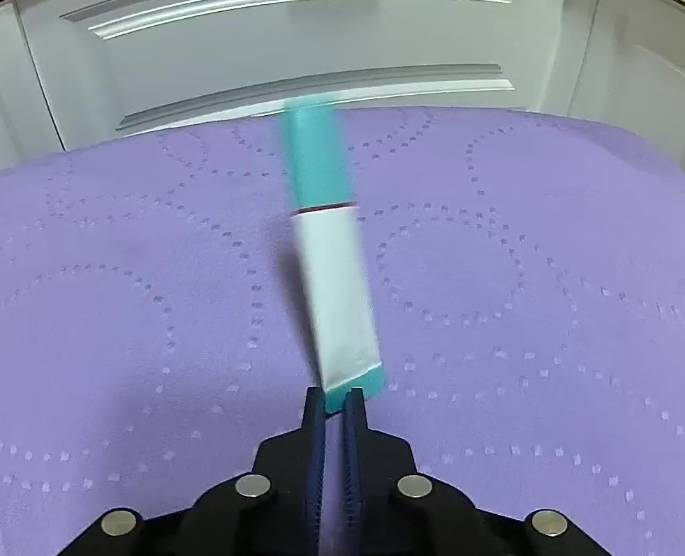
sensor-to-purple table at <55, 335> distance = 14.2 centimeters.
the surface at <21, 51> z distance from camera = 36.0 centimeters.
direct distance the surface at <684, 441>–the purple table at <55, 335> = 24.2 centimeters.
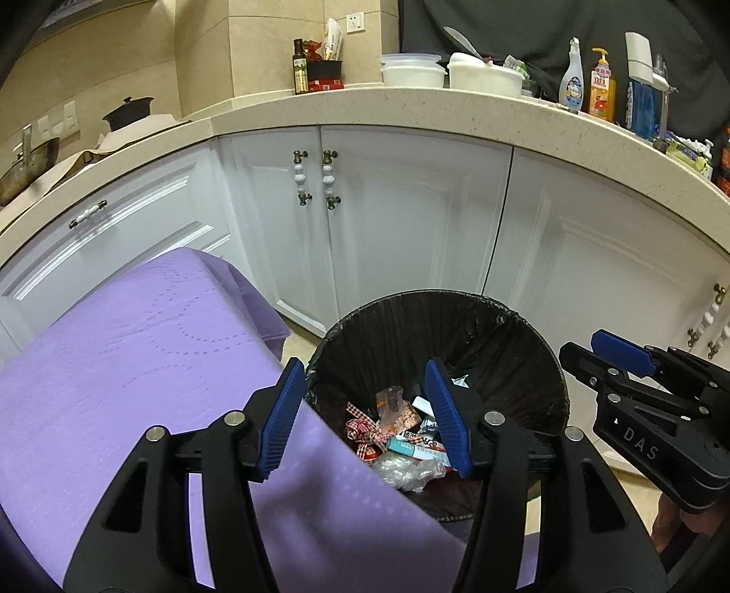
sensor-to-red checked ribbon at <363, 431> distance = 33.0 centimeters.
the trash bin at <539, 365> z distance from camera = 28.1 centimeters.
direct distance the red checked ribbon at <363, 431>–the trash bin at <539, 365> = 23.2 centimeters.
